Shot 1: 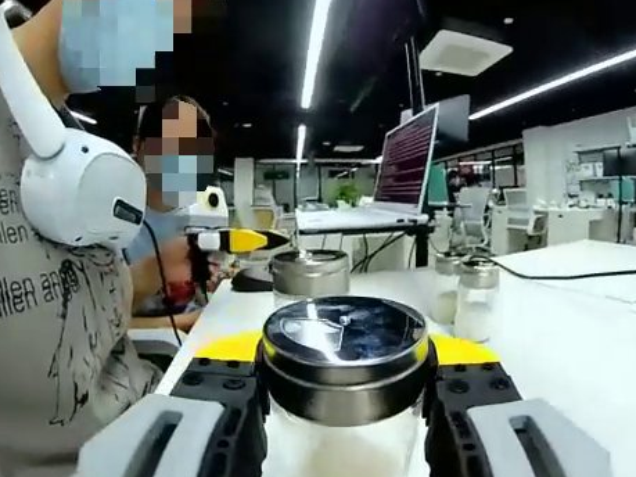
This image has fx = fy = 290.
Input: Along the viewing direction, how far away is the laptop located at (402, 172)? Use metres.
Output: Around 0.689m.
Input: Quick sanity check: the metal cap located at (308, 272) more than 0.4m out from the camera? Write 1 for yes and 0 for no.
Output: 0
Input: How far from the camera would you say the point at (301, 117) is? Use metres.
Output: Around 5.100m.
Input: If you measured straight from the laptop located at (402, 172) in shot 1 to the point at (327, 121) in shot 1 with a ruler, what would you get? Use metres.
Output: Around 4.780m.
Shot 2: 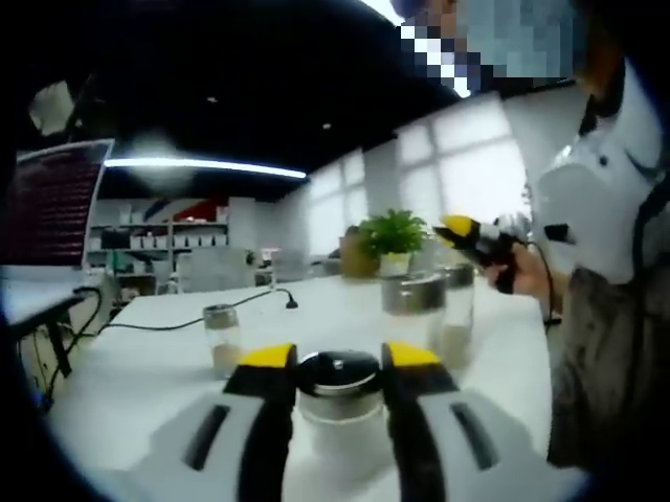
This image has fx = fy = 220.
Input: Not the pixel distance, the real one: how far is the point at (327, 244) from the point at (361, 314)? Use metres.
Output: Around 3.798m.
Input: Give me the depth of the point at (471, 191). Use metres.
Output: Around 2.175m.
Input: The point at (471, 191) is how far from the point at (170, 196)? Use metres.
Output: Around 5.870m.
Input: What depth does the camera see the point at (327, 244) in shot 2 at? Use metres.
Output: Around 4.282m.
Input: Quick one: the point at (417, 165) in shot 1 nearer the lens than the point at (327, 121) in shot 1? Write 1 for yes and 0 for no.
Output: 1
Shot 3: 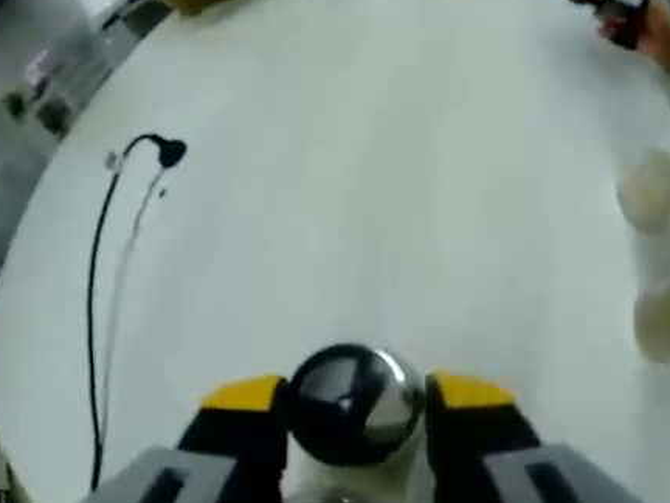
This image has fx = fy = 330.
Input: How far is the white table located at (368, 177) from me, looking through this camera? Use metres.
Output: Around 0.242m.
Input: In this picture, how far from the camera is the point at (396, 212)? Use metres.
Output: Around 0.222m.
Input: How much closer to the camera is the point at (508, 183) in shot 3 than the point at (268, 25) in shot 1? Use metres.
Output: 2.222m.
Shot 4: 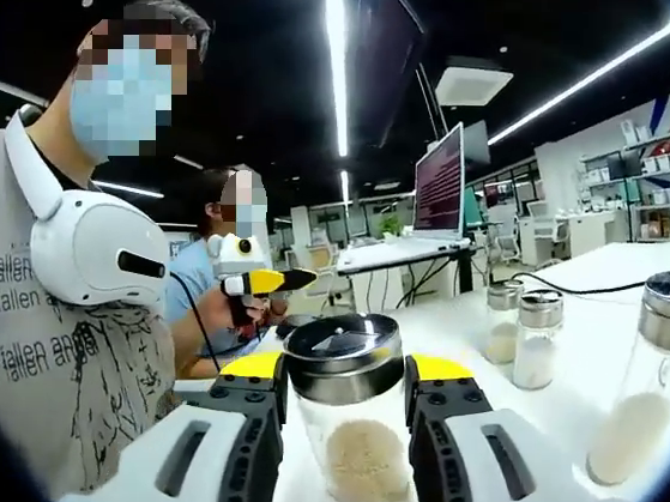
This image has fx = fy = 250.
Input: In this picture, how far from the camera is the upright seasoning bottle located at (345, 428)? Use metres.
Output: Around 0.085m.
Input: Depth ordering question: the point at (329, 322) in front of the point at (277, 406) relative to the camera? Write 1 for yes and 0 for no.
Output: 0
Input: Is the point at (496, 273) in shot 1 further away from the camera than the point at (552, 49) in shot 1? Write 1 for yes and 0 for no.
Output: 0
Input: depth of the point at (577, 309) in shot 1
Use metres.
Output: Around 0.286m.
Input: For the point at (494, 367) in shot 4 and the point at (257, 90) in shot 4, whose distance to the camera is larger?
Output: The point at (257, 90) in shot 4.
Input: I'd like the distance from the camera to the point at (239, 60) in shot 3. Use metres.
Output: Around 0.402m.
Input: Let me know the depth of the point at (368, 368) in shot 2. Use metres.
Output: Around 0.093m.
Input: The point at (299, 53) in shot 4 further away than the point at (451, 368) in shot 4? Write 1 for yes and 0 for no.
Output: 1
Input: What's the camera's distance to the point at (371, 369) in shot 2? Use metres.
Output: Around 0.092m.
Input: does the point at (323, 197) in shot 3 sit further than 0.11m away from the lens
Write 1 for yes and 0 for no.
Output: 1
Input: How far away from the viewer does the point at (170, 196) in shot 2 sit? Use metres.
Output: Around 3.943m.
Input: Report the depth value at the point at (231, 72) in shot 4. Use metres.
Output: Around 2.023m.
